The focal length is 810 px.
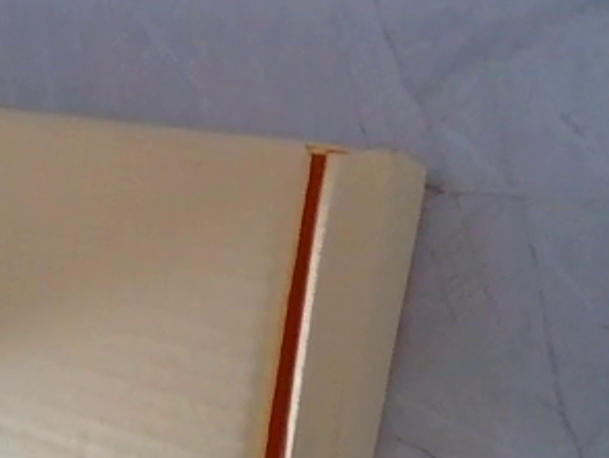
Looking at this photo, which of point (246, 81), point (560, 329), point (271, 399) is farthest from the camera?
point (246, 81)

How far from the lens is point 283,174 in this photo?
0.360ft

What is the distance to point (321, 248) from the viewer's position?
0.355 ft

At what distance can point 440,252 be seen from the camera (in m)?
0.14

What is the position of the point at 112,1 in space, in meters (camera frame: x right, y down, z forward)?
(-0.040, -0.047, 0.169)

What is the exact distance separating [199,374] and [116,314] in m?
0.02

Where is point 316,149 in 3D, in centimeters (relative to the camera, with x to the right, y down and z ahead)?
(0.1, -1.1, 11.4)

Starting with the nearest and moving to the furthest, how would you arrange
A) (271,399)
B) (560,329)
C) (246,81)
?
(271,399) → (560,329) → (246,81)

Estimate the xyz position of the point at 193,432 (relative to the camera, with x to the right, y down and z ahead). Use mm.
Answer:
(-16, 29, 115)

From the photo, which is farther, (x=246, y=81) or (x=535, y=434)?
(x=246, y=81)

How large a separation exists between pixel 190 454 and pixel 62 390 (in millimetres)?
24

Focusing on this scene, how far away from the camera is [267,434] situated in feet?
0.37

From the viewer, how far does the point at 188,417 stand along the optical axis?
0.12m

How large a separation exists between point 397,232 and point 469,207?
0.060 ft

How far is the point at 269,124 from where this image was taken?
15.6cm

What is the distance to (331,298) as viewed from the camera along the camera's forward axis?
0.11 meters

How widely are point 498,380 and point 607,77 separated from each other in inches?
2.02

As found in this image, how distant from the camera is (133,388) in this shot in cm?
11.9

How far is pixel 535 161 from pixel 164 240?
0.06 m

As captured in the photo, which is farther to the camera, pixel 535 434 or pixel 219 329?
pixel 535 434

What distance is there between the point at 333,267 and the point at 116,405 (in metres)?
0.04

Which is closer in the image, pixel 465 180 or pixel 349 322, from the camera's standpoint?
pixel 349 322

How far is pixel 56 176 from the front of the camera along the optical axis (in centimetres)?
12.3
